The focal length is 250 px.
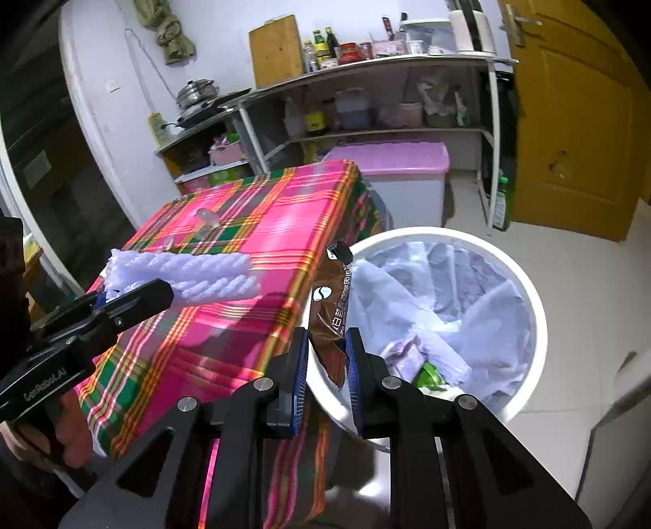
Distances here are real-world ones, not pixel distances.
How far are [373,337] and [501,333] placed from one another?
172mm

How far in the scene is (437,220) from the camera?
0.926m

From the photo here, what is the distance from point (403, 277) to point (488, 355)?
0.484ft

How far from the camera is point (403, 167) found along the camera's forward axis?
80.0cm

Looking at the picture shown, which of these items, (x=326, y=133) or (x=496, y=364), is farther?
(x=326, y=133)

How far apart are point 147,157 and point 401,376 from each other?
1676 millimetres

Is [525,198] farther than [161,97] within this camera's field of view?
No

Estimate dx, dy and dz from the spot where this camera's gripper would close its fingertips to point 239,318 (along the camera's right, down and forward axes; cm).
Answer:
(-8.2, 0.6, 10.0)

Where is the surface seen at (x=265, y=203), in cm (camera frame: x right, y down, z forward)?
(-9.7, -11.8, 40.2)

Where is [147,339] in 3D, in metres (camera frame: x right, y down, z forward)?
(-0.213, 0.080, 0.240)

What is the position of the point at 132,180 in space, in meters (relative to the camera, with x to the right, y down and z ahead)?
(-1.142, -0.554, 1.095)

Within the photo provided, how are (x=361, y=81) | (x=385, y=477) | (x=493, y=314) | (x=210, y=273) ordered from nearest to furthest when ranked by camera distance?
1. (x=210, y=273)
2. (x=493, y=314)
3. (x=385, y=477)
4. (x=361, y=81)

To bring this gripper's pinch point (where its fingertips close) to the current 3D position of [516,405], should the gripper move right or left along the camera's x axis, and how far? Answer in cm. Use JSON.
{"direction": "right", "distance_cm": 14.8}

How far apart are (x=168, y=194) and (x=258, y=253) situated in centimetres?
146.6

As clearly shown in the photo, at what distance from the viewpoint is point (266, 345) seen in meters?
0.199

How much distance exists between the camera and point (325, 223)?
310mm

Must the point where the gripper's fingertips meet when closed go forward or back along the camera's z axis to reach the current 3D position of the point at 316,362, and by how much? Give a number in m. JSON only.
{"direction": "forward", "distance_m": 0.078}

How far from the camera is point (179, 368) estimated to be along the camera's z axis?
20.0cm

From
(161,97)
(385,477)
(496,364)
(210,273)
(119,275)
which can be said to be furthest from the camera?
(161,97)

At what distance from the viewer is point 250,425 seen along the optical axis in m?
0.060

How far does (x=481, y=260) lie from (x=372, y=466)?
0.537 m

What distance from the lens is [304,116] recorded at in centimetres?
110.8

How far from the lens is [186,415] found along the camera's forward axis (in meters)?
0.060

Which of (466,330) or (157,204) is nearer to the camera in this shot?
(466,330)

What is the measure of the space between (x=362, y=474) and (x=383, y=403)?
1.959ft

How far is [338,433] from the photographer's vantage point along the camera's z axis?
31.6cm

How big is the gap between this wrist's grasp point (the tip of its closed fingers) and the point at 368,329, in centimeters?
20.9
